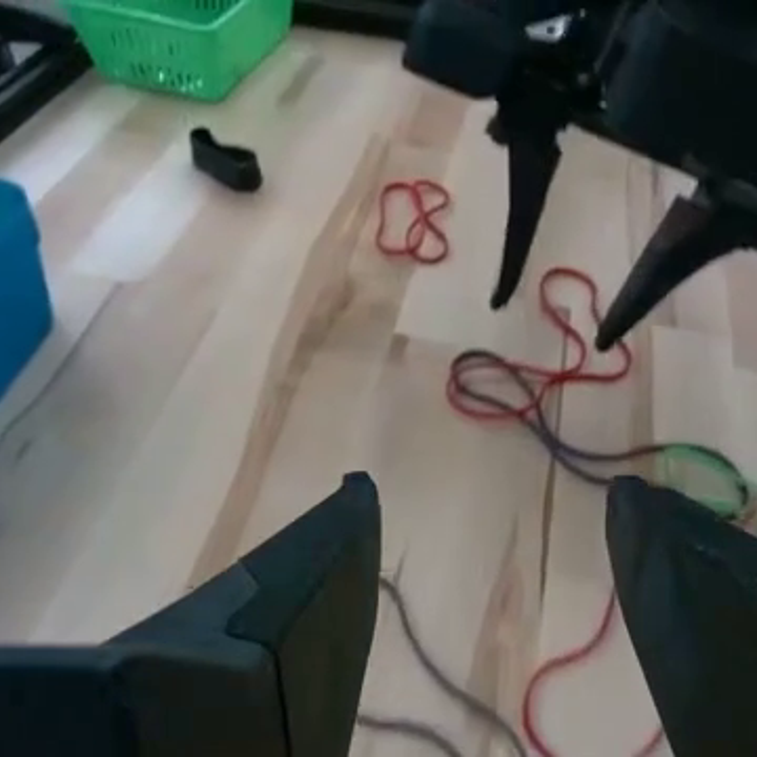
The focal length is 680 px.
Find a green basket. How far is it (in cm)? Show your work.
Location: (169, 45)
Edges: (89, 50), (270, 50)
Apparent size = 270 - 89 = 181 px
Actual size ≈ 12.2 cm
Depth = focal length * actual size / apparent size = 680 * 12.2 / 181 = 45.8 cm
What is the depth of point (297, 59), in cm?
51.6
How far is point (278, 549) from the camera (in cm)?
7.8
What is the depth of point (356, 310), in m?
0.350
